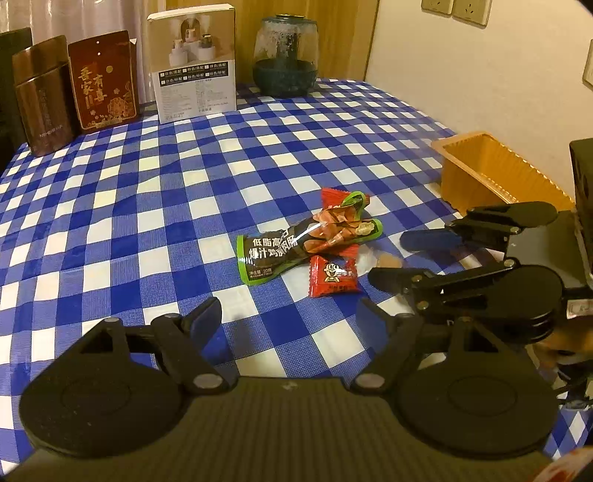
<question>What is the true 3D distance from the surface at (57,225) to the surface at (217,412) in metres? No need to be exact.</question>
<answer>Around 0.29 m, point to point.</answer>
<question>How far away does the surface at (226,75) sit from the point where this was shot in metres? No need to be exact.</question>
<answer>Close to 0.38 m.</answer>
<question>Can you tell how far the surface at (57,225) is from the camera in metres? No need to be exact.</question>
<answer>Somewhere near 0.22 m.</answer>
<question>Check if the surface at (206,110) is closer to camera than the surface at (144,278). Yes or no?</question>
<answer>No</answer>
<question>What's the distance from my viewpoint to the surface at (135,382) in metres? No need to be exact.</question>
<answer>That's 0.05 m.</answer>
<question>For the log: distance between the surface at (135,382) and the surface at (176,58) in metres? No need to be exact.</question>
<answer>Around 0.42 m, point to point.</answer>
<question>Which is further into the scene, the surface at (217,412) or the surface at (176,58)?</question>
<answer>The more distant is the surface at (176,58).</answer>
